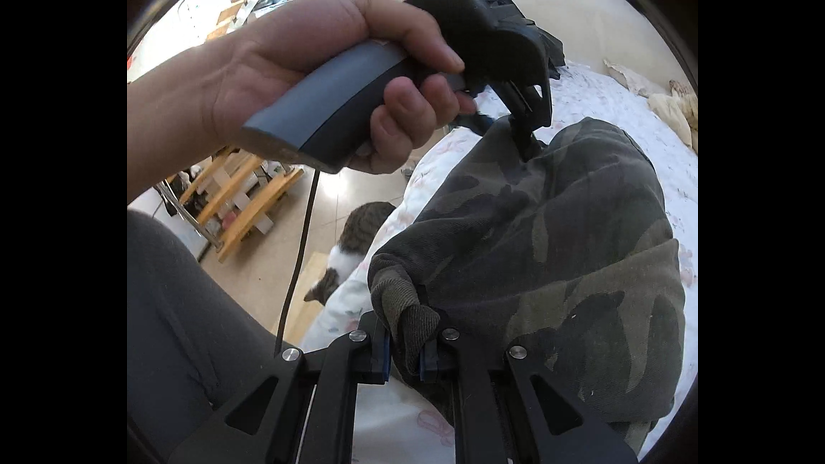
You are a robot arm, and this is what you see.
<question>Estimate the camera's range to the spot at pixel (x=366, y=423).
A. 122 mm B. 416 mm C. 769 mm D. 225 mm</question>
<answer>A</answer>
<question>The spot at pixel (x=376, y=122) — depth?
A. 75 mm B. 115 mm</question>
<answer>A</answer>
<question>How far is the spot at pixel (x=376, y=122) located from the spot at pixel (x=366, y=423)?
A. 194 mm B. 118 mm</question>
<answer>A</answer>
